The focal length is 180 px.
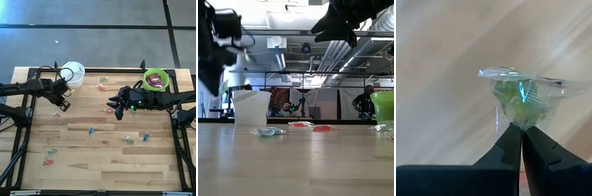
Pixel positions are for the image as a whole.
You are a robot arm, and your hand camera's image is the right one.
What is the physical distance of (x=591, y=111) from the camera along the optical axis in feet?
0.603

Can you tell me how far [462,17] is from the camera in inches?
6.80

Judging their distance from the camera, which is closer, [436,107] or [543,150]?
[543,150]

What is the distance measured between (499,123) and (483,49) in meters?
0.076

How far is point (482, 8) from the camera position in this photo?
0.172m

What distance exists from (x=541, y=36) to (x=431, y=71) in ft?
0.378

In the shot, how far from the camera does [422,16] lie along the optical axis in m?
0.172

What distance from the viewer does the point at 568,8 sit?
17.4 cm

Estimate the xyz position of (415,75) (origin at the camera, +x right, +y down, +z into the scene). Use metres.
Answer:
(-0.076, -0.022, 0.177)

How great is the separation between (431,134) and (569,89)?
15.0cm

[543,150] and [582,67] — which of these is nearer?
[543,150]

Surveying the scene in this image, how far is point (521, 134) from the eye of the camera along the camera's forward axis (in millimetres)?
86

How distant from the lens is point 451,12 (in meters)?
0.172

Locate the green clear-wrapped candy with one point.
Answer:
(522, 101)

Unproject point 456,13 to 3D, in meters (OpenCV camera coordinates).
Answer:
(-0.036, -0.081, 0.172)

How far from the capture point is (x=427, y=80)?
0.178 m

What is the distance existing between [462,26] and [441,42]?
0.99 inches
